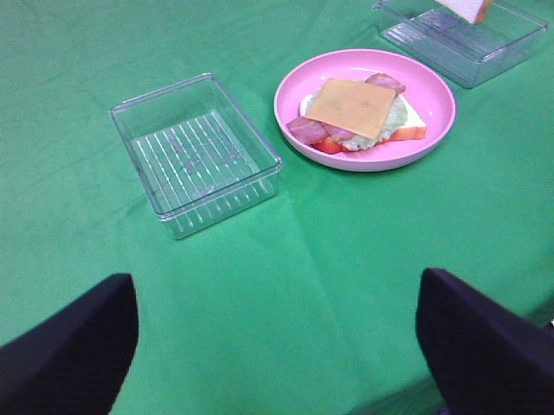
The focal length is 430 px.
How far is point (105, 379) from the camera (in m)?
0.10
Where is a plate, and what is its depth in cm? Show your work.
Pixel: (428, 92)
Edge pixels: (273, 105), (454, 115)
Size in the image = √((454 − 273)² + (115 − 105)²) = 181 px
Real size ≈ 20.8 cm
Depth = focal length × real size ÷ size in the image = 430 × 20.8 ÷ 181 = 49.4 cm
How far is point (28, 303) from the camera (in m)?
0.40
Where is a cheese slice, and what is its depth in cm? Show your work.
Pixel: (352, 105)
Edge pixels: (317, 92), (386, 116)
Size in the image = √((386 − 317)² + (116 − 92)²) = 73 px
Real size ≈ 8.9 cm
Depth = focal length × real size ÷ size in the image = 430 × 8.9 ÷ 73 = 52.4 cm
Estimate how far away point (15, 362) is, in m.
0.07
